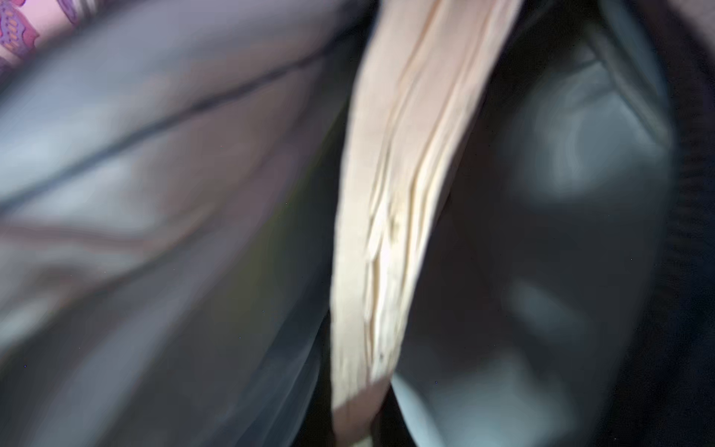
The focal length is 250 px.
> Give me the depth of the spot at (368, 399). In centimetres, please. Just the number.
7.0
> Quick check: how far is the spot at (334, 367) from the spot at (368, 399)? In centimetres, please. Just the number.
1.2
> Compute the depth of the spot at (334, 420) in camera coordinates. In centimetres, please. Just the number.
6.5
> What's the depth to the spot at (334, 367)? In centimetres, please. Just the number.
7.4
